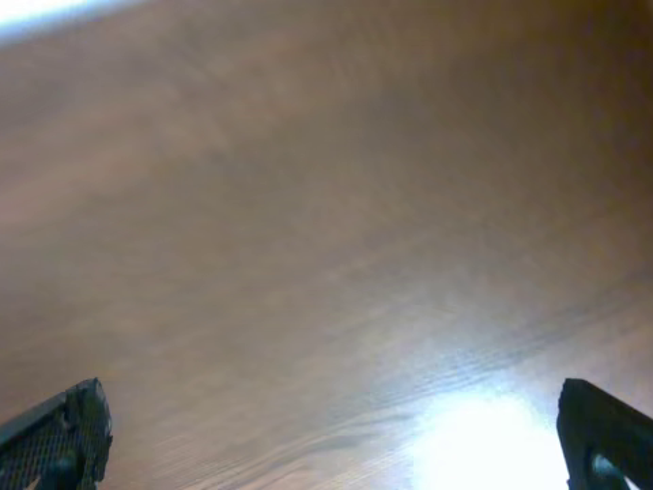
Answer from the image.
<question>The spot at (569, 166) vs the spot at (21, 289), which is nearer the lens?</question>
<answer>the spot at (21, 289)</answer>
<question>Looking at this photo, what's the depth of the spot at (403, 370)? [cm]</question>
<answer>approximately 39 cm</answer>
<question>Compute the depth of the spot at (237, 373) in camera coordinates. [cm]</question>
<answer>approximately 37 cm</answer>
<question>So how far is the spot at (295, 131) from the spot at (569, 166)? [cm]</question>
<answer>approximately 26 cm</answer>
